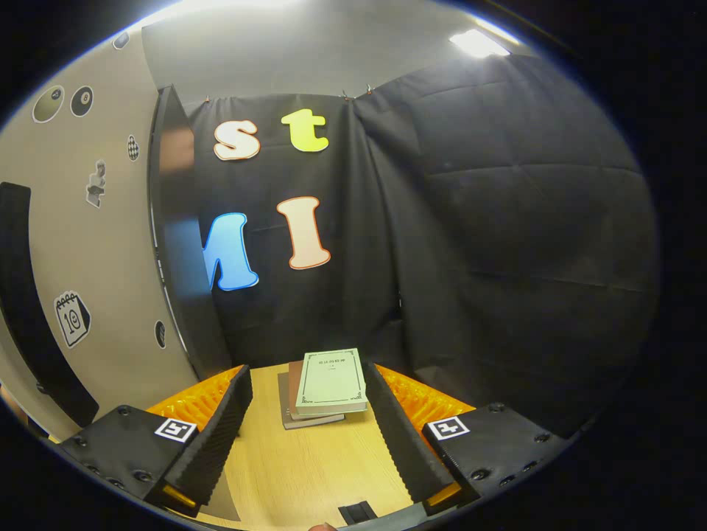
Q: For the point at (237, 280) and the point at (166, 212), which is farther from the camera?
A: the point at (237, 280)
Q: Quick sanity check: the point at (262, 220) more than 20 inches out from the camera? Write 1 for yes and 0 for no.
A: 1
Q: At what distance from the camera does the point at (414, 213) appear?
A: 32.7 inches
